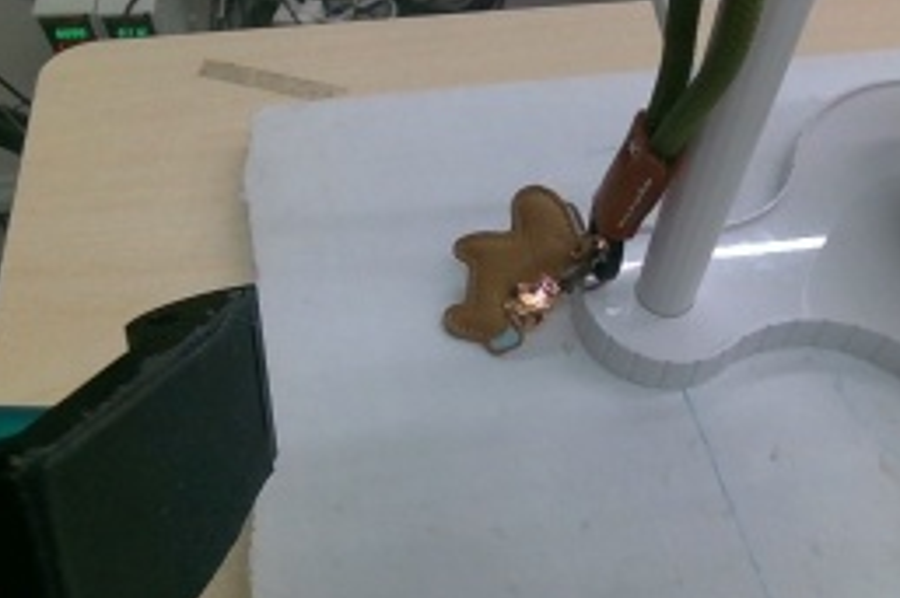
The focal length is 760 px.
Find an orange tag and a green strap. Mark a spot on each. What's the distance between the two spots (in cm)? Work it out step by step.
Orange tag: at (635, 180), depth ≈ 20.0 cm
Green strap: at (684, 99), depth ≈ 18.0 cm
Difference in the image plane ≈ 1.9 cm
Depth difference = 20.0 − 18.0 = 2.0 cm
Distance = √(difference in the image plane² + depth difference²) = √(1.9² + 2.0²) = 2.8 cm
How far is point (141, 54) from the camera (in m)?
0.352
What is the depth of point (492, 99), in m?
0.326
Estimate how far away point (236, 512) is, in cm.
7.8
